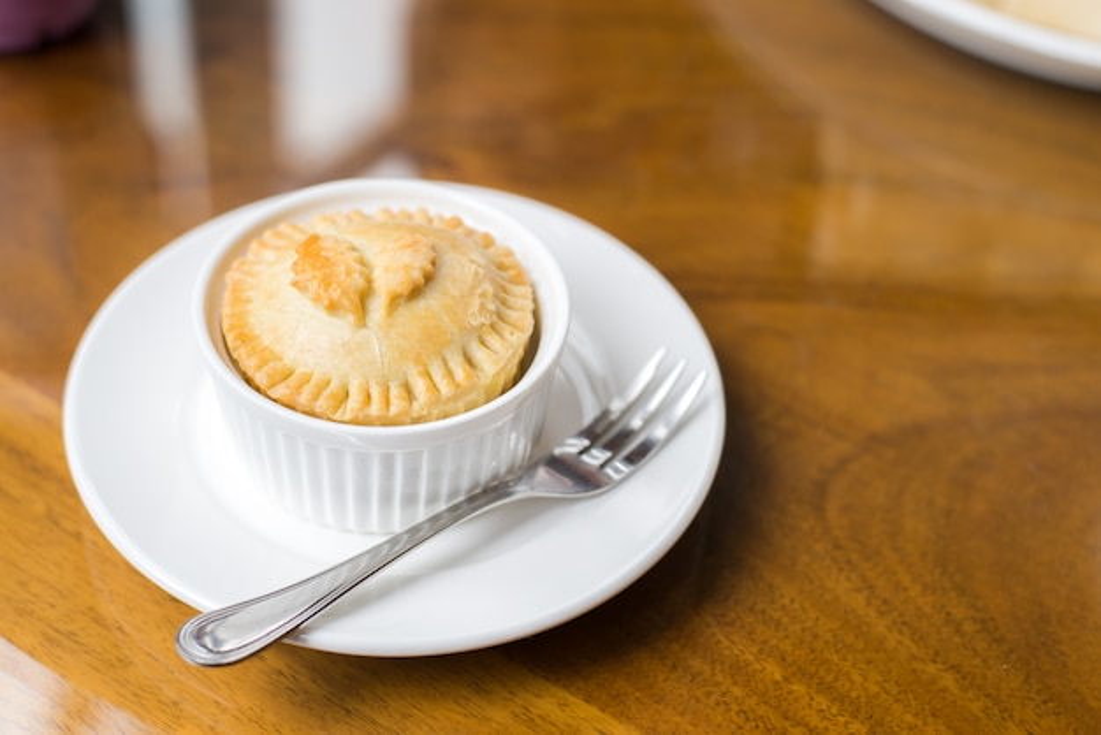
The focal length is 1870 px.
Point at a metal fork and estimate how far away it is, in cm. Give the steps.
Position in the image: (540, 477)
Edges: (187, 656), (704, 377)
Size in pixels = sqrt((704 - 187)^2 + (656 - 377)^2) = 587 px
Real size ≈ 14.6 cm
Depth = focal length * real size / size in pixels = 1870 * 14.6 / 587 = 46.5 cm
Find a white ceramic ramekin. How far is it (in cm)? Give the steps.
Position in the image: (380, 454)
Edges: (271, 496), (532, 232)
Size in pixels = sqrt((532 - 271)^2 + (496 - 232)^2) = 371 px
Real size ≈ 9.0 cm
Depth = focal length * real size / size in pixels = 1870 * 9.0 / 371 = 45.4 cm
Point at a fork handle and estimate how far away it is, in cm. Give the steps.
Position in the image: (313, 589)
Edges: (183, 656), (510, 487)
Size in pixels = sqrt((510 - 183)^2 + (656 - 487)^2) = 368 px
Real size ≈ 8.3 cm
Depth = focal length * real size / size in pixels = 1870 * 8.3 / 368 = 42.2 cm
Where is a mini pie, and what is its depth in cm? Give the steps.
Position in the image: (377, 315)
Edges: (222, 315), (532, 319)
Size in pixels = sqrt((532 - 222)^2 + (319 - 315)^2) = 310 px
Real size ≈ 7.6 cm
Depth = focal length * real size / size in pixels = 1870 * 7.6 / 310 = 45.8 cm
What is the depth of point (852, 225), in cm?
60.2
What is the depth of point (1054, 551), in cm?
49.1
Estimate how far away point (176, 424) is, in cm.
47.9
